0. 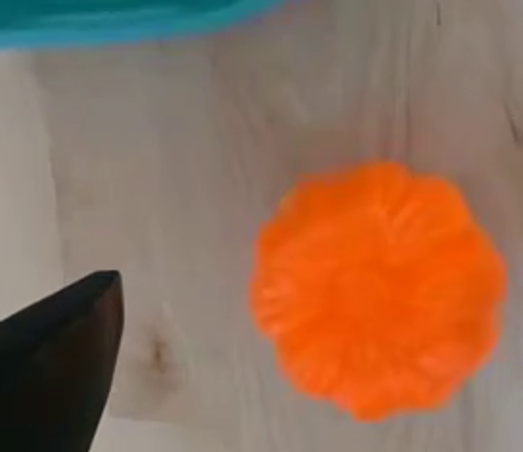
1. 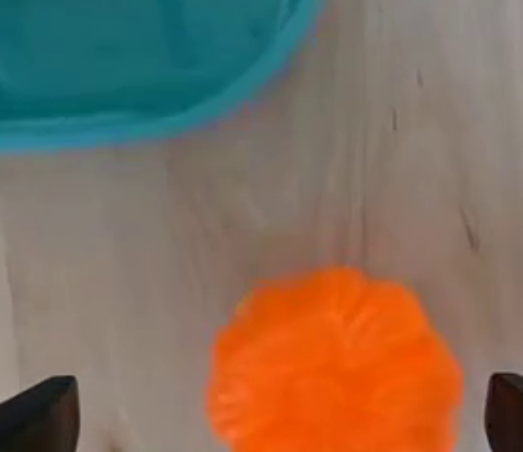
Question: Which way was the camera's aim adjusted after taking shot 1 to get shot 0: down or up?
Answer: down

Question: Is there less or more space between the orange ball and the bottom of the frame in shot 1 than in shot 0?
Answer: less

